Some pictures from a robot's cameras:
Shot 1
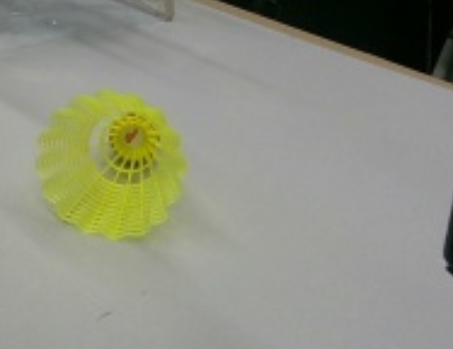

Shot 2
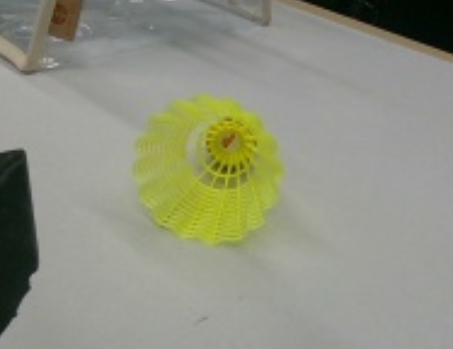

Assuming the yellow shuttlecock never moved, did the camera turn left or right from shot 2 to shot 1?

Right

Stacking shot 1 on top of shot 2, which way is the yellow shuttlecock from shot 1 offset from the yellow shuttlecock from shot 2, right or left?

Left

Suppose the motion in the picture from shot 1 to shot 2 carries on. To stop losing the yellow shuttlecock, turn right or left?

Right

